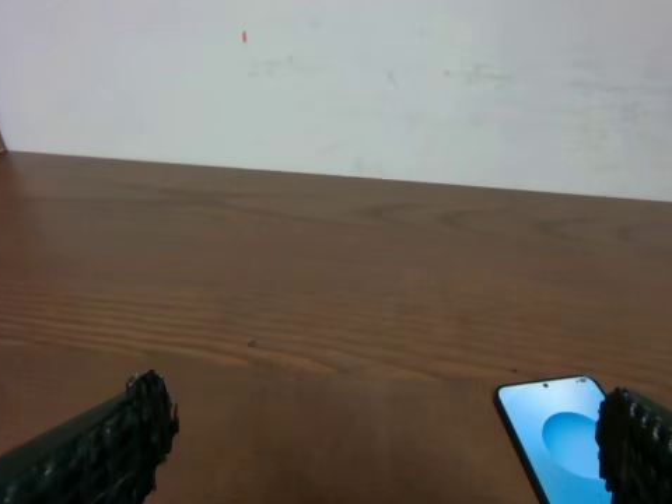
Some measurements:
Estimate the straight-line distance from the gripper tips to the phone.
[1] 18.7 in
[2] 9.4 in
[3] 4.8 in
[2]
